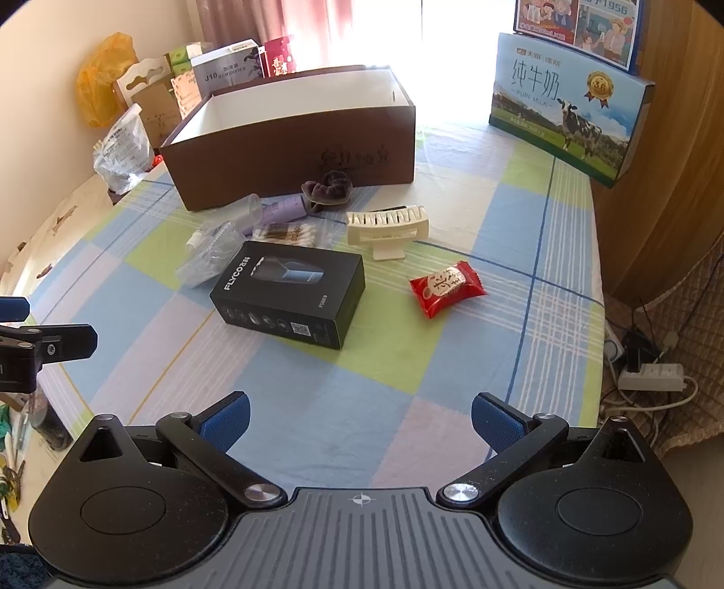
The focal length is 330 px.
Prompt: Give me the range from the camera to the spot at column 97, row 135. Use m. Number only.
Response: 1.180

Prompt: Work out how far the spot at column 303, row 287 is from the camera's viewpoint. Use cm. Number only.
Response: 28.8

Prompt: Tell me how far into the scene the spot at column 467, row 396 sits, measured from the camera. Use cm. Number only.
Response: 26.6

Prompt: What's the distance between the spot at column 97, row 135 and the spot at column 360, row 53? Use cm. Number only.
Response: 141.3

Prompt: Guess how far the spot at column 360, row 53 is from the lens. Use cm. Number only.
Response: 124.6

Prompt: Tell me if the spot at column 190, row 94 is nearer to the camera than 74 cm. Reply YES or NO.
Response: NO

